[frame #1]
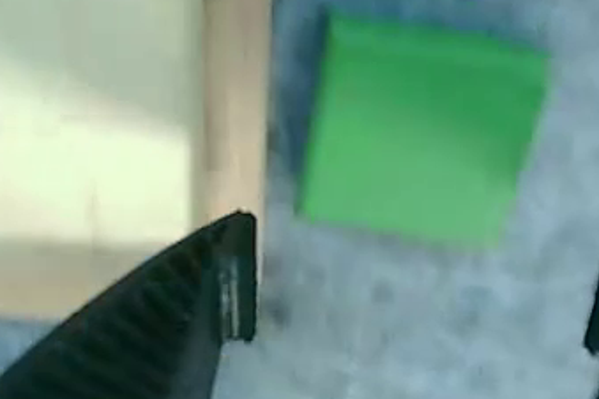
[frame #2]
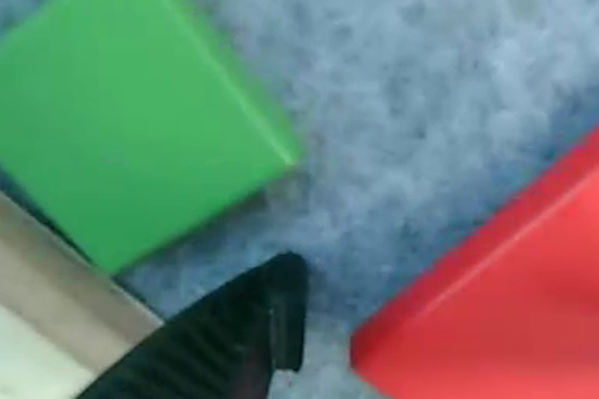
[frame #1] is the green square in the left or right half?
right
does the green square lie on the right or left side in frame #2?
left
